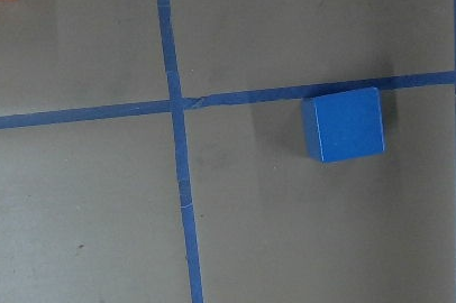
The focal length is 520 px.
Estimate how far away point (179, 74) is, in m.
0.421
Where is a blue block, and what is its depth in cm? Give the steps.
Pixel: (344, 121)
Opposite edges: (338, 94), (349, 157)
Span in pixels = √((349 - 338)² + (157 - 94)²) = 64 px
True span ≈ 4.7 cm
Distance = focal length × true span / span in pixels = 520 × 4.7 / 64 = 38.2 cm
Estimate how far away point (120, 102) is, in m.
0.423
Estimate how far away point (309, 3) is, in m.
0.414
